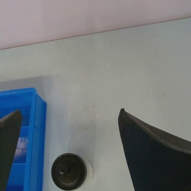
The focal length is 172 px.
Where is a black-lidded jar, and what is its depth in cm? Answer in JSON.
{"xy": [69, 171], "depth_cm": 29.6}
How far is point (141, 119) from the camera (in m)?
0.413
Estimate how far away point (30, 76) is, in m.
0.543
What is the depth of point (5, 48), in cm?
62.5
